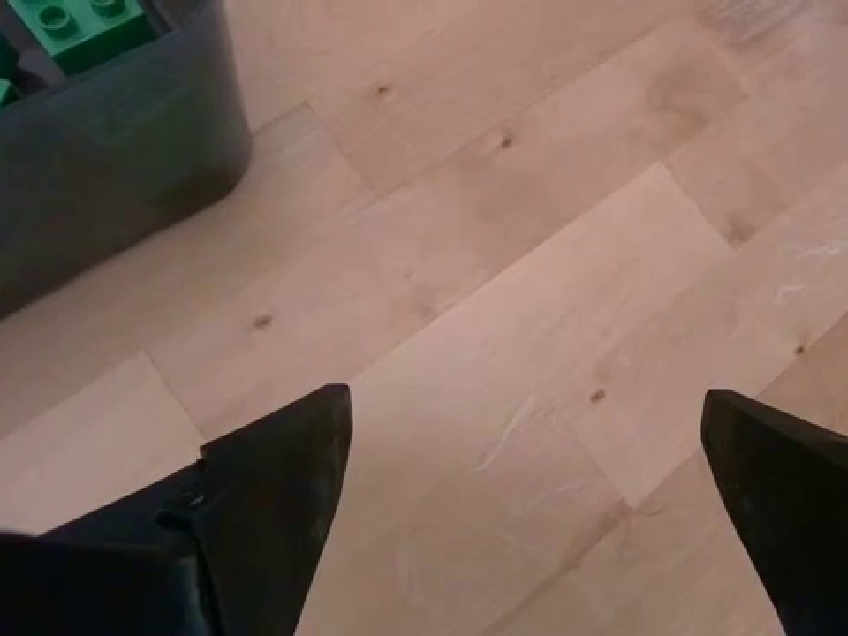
Prompt: How far do the fingertips need to slide left or right to match up with the green block @ (x=85, y=29), in centimetres? A rough figure will do.
Response: left: 13 centimetres

Prompt: Guess how far the green block @ (x=85, y=29) is from the lens. Report lengths in centimetres. A rough figure will do.
Response: ~18 centimetres

